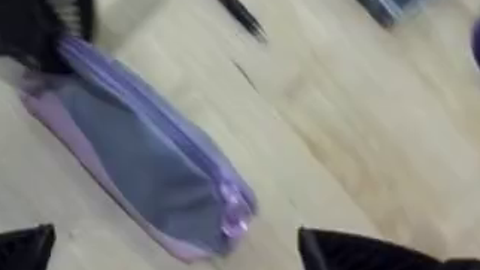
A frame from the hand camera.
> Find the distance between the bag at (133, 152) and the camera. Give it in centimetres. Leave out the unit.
40.3
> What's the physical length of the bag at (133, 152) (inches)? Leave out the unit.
7.0
